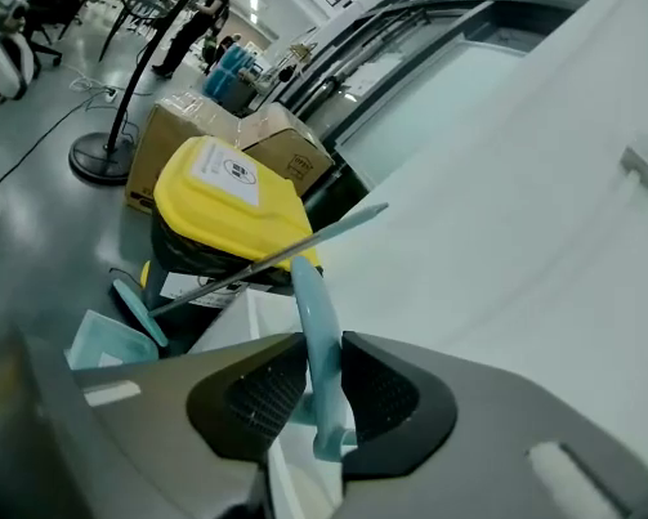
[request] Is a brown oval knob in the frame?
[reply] Nope.
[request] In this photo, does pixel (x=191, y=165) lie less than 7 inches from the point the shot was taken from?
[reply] Nope.
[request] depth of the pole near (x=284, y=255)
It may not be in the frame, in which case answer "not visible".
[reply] 13.2 inches from the camera.
